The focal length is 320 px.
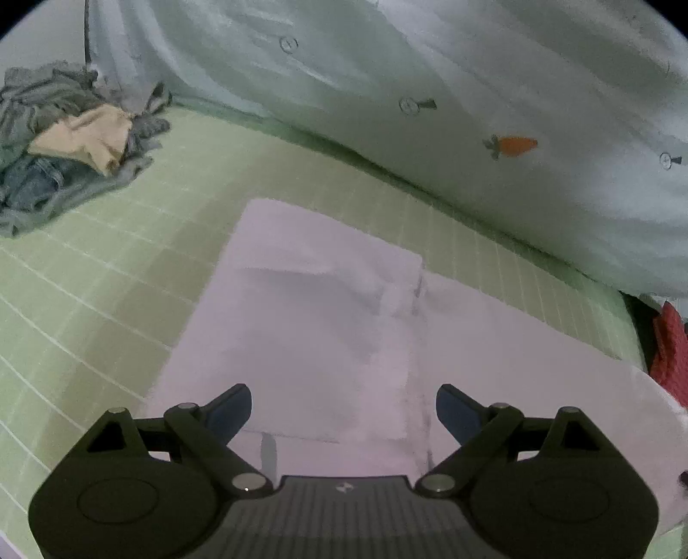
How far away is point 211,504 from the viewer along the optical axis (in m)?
0.05

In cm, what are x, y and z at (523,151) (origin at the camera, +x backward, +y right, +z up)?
(-33.5, 23.9, 20.6)

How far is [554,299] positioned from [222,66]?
653mm

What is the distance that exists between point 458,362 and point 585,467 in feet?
0.81

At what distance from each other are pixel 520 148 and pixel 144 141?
0.54 metres

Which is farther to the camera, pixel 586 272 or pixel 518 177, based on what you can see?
pixel 586 272

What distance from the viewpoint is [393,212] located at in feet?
1.34

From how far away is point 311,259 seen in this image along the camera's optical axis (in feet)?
0.86

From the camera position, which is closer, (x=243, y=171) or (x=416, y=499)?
(x=416, y=499)

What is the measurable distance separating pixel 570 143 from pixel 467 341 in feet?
0.99

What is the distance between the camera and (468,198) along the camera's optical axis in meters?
0.43

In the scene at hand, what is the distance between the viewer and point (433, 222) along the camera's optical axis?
42.5 centimetres

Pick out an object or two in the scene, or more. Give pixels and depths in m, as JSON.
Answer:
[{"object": "white pants", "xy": [345, 343], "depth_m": 0.242}, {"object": "green checked bed sheet", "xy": [107, 301], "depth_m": 0.234}]

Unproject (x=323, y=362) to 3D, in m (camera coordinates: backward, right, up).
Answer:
(-0.227, -0.012, -0.038)

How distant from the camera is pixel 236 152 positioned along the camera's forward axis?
0.41m

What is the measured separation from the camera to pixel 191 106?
480 mm

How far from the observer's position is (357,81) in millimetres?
345
